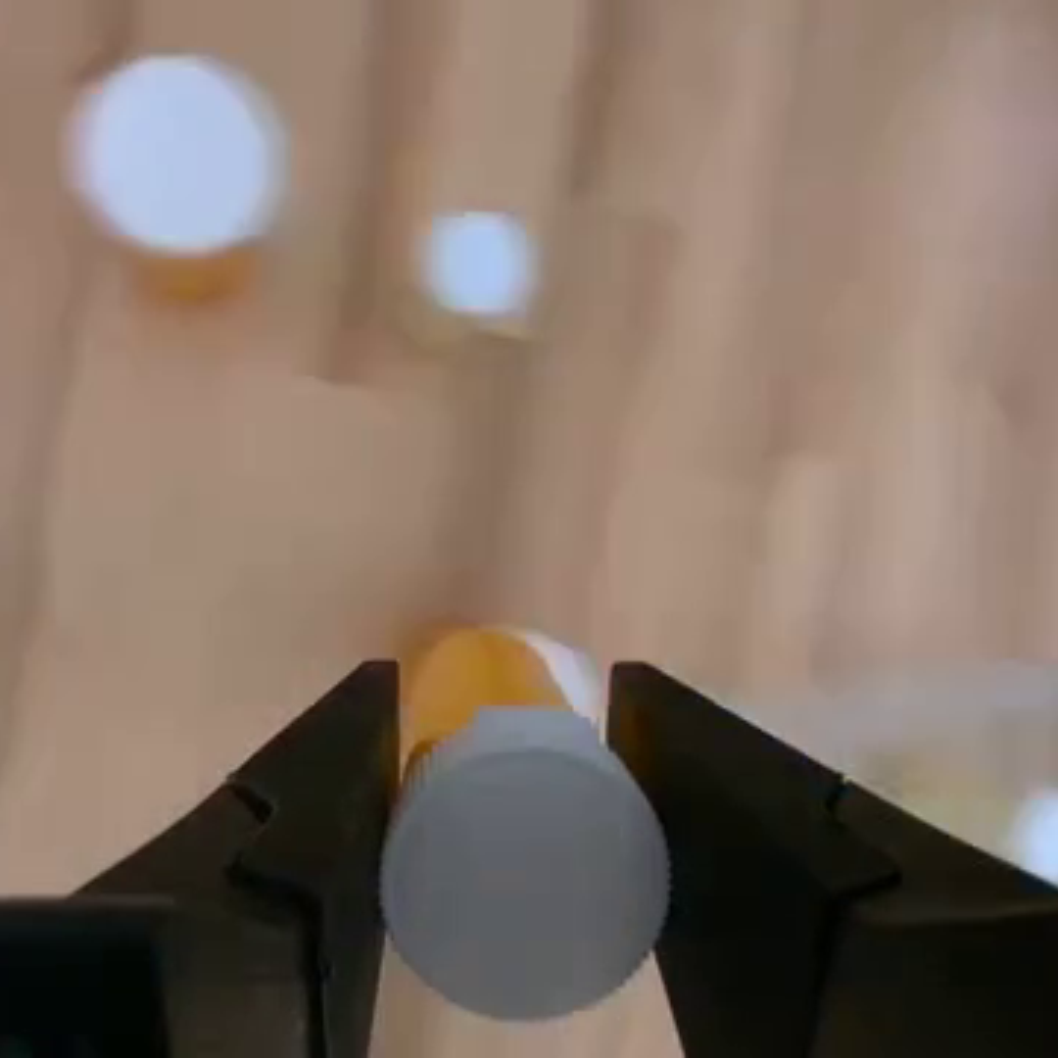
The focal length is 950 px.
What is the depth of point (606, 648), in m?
0.32
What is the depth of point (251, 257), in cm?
28.8
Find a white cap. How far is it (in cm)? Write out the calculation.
Position in the image: (527, 841)
Edge pixels: (433, 754), (608, 991)
Apparent span = sqrt((608 - 433)^2 + (991 - 754)^2) = 295 px
Physical span ≈ 2.7 cm
Depth = focal length * physical span / apparent span = 950 * 2.7 / 295 = 8.7 cm
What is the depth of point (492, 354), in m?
0.31
